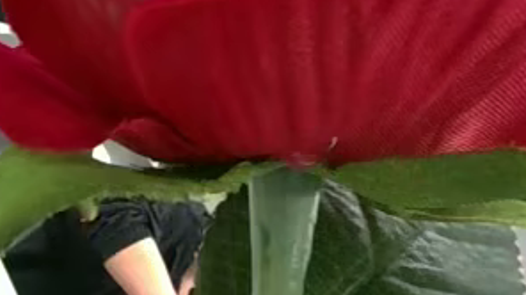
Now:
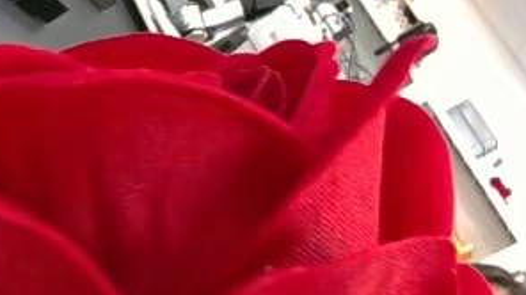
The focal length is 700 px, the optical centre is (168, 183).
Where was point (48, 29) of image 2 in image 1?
out of view
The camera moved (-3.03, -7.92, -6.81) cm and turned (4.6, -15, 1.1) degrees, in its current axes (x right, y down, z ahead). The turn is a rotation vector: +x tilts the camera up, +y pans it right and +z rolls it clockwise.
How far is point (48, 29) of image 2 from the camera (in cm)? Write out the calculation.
Same point in image 1: out of view, so can't triangulate
Depth by eye ≈ 421.4 cm
